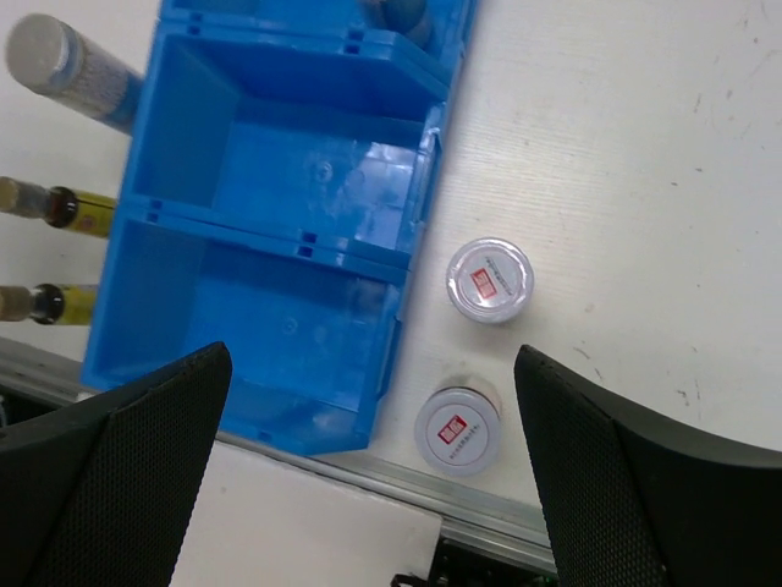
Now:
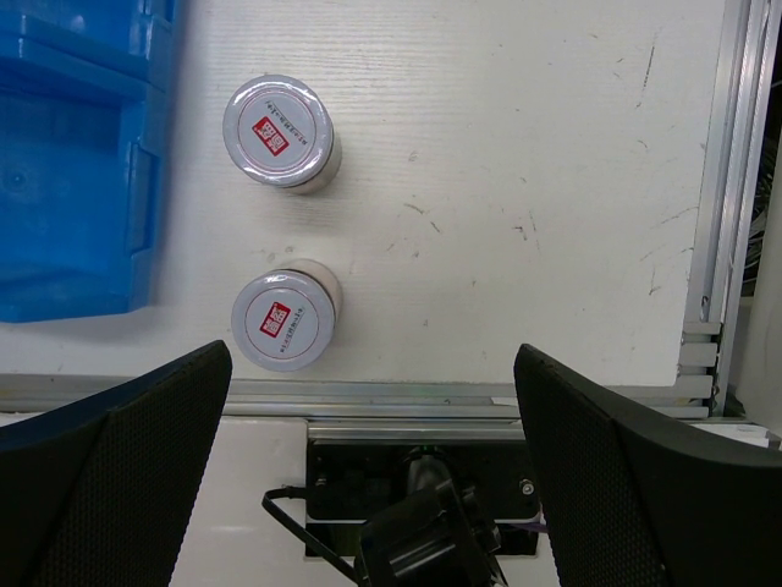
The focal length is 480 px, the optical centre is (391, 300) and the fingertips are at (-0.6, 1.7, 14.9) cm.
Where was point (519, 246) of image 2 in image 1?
[680, 410]
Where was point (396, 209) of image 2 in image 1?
[565, 350]
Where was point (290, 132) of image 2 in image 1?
[500, 283]
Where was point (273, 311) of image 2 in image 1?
[452, 422]
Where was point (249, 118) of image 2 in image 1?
[470, 267]
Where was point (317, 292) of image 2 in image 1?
[491, 415]
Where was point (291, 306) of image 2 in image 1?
[468, 422]
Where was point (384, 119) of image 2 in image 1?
[569, 272]
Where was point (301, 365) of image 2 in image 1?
[464, 473]
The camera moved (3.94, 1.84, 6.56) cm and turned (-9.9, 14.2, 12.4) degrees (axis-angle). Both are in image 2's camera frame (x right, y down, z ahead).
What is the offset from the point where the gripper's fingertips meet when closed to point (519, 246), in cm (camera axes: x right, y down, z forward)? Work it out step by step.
Match in image 1: (680, 410)
Lens distortion: small
Corrected for the turn = (680, 410) rotated by (9.9, -14.2, -12.4) degrees = (540, 274)
Parallax in y = 274 - 246 = 28 px
Pixels from centre = 274 - 300 = -26 px
Depth = (focal length × move down - pixels from centre × move ahead) / parallax = (480 × 1.84 - (-26) × 6.56) / 28 = (883.2 - (-170.56)) / 28 = 1053.76 / 28 = 37.6 cm
Right of the camera = (x - centre x) × depth / focal length = (519 - 391) × 37.6 / 480 = 10.0 cm
Down from the camera = (y - centre y) × depth / focal length = (246 - 300) × 37.6 / 480 = -4.2 cm
From the fingertips = (right, down, depth) - fingertips = (10.0, -4.2, 37.6) - (-0.6, 1.7, 14.9) = (10.6, -5.9, 22.7) cm
Between the fingers? no
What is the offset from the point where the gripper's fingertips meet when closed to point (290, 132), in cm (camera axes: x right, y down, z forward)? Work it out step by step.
Match in image 1: (500, 283)
Lens distortion: small
Corrected for the turn = (500, 283) rotated by (9.9, -14.2, -12.4) degrees = (366, 190)
Parallax in x = 366 - 290 = 76 px
Pixels from centre = 366 - 391 = -25 px
Depth = (focal length × move right - pixels from centre × move ahead) / parallax = (480 × 3.94 - (-25) × 6.56) / 76 = (1891.2 - (-164)) / 76 = 2055.2 / 76 = 27.0 cm
Right of the camera = (x - centre x) × depth / focal length = (290 - 391) × 27.0 / 480 = -5.7 cm
Down from the camera = (y - centre y) × depth / focal length = (132 - 300) × 27.0 / 480 = -9.4 cm
From the fingertips = (right, down, depth) - fingertips = (-5.7, -9.4, 27.0) - (-0.6, 1.7, 14.9) = (-5.1, -11.1, 12.1) cm
Between the fingers? no
